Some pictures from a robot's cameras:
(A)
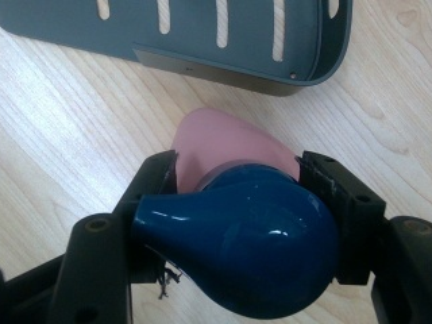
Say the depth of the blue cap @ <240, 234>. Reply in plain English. The distance from the camera to the blue cap @ <240, 234> comes out to 7.2 cm.
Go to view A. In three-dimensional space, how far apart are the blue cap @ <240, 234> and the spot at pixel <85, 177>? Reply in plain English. Between the blue cap @ <240, 234> and the spot at pixel <85, 177>, the distance is 16.4 cm.
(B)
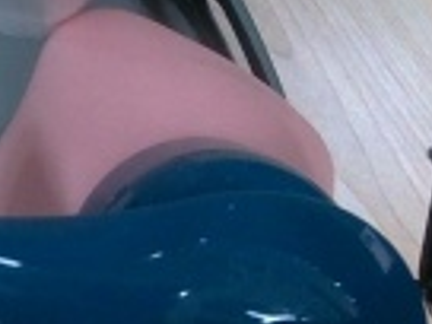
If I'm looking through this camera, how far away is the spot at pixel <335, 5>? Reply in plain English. The estimated depth of the spot at pixel <335, 5> from the camera is 22.4 cm.
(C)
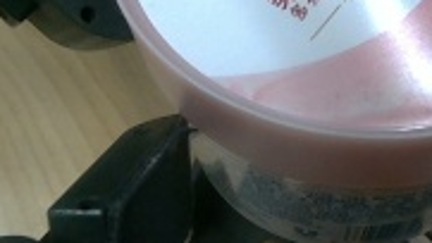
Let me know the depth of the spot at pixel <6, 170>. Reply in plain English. From the lens, the spot at pixel <6, 170> is about 21.0 cm away.
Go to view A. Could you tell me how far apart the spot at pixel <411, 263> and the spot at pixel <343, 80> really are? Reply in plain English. A string stretched from the spot at pixel <411, 263> to the spot at pixel <343, 80> would measure 18.4 cm.
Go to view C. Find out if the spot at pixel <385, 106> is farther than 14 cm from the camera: no
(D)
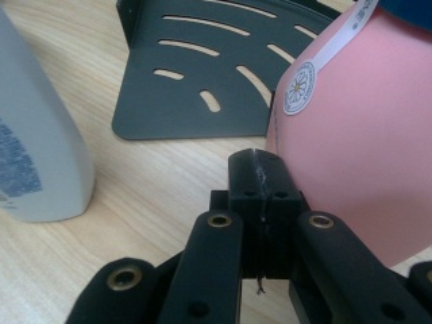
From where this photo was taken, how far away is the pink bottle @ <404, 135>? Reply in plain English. The pink bottle @ <404, 135> is at a depth of 9.0 cm.
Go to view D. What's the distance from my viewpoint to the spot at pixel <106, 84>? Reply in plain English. The depth of the spot at pixel <106, 84> is 22.9 cm.
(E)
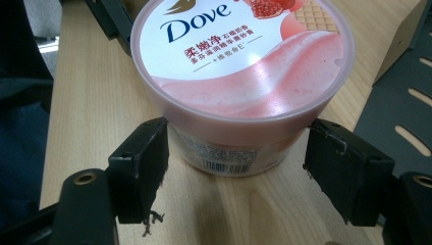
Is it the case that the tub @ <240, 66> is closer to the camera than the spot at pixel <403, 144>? yes
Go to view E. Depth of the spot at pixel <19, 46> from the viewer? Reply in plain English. The spot at pixel <19, 46> sits 27.4 cm from the camera.
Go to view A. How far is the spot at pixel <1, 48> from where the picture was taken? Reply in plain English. The photo places the spot at pixel <1, 48> at a depth of 19.1 cm.
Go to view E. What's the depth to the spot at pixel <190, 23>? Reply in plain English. The spot at pixel <190, 23> is at a depth of 8.5 cm.
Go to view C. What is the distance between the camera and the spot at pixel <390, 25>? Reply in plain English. Looking through the camera, the spot at pixel <390, 25> is about 7.0 cm away.
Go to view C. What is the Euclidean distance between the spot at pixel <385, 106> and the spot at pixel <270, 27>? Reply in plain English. As the crow flies, the spot at pixel <385, 106> to the spot at pixel <270, 27> is 2.0 cm.
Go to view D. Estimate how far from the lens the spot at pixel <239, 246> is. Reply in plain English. The spot at pixel <239, 246> lies at roughly 6.4 cm from the camera.
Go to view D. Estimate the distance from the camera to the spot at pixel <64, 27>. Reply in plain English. The spot at pixel <64, 27> has a depth from the camera of 27.7 cm.
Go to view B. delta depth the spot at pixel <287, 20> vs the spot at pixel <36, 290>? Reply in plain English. Behind the spot at pixel <36, 290>, at a greater camera distance, sits the spot at pixel <287, 20>, by 14.7 cm.
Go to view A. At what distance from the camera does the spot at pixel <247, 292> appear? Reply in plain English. The distance from the camera to the spot at pixel <247, 292> is 7.4 cm.
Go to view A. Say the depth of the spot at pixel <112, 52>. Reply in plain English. Along the camera's viewing axis, the spot at pixel <112, 52> is 19.8 cm out.
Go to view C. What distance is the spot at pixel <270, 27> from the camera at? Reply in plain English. In camera coordinates, the spot at pixel <270, 27> has a depth of 7.3 cm.
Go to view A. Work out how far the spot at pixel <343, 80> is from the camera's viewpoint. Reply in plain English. The camera is separated from the spot at pixel <343, 80> by 21.6 cm.
